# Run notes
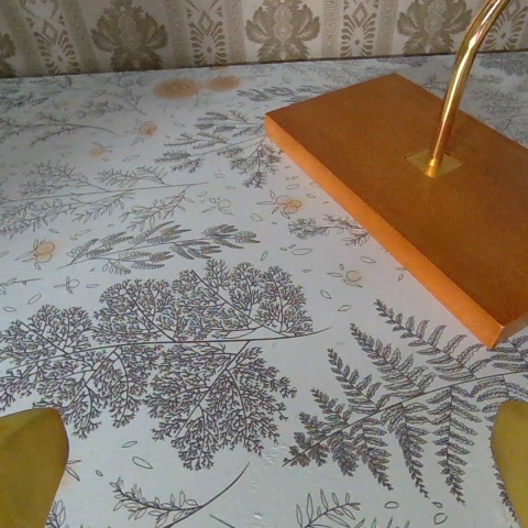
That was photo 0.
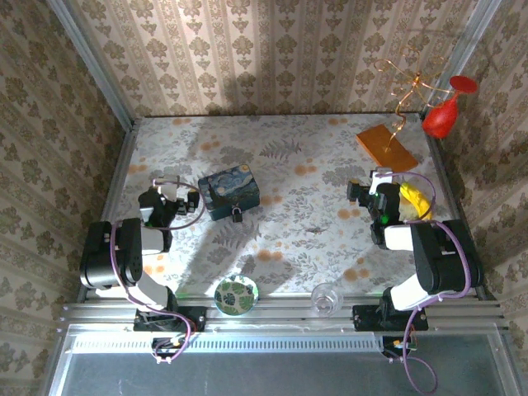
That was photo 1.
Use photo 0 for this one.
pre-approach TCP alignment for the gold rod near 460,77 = 10 cm right, 7 cm up.
